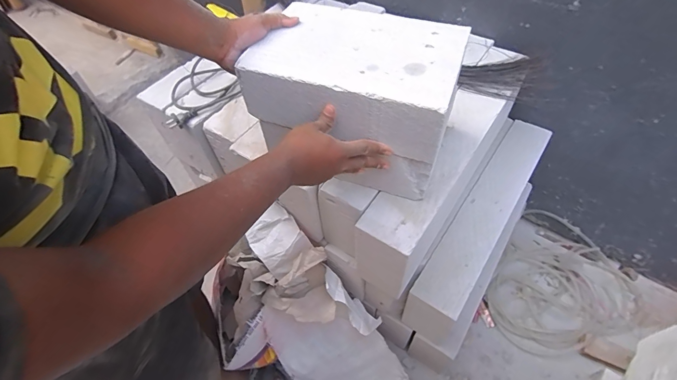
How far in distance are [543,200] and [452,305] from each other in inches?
24.30

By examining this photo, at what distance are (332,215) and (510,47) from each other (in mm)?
579

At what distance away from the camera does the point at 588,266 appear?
1.067 metres

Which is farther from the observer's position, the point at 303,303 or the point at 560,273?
the point at 560,273

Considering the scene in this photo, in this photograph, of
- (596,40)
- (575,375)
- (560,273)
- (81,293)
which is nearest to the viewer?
(81,293)

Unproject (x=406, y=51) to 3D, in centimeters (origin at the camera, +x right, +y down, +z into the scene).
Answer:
(9.7, -19.7, 49.6)

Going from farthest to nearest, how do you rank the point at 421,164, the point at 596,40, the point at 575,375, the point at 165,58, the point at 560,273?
the point at 165,58, the point at 560,273, the point at 575,375, the point at 596,40, the point at 421,164

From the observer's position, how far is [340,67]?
1.578ft

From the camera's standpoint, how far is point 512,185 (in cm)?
82.0

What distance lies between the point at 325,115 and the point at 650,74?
0.694 meters

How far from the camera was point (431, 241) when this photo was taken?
744mm

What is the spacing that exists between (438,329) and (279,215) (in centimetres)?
41.2

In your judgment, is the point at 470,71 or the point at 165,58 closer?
the point at 470,71

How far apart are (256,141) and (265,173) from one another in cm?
31.8

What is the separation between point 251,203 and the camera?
1.184ft

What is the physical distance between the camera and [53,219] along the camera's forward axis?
0.291 metres

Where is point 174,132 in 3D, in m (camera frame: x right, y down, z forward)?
(-0.385, -0.136, 0.815)

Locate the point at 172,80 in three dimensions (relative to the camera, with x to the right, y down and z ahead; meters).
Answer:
(-0.393, -0.261, 0.825)

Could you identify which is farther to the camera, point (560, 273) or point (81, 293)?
point (560, 273)

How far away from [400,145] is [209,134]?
0.446 meters

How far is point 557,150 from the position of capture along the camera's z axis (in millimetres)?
939

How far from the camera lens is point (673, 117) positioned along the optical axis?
0.722m

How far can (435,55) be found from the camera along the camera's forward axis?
48.4 centimetres
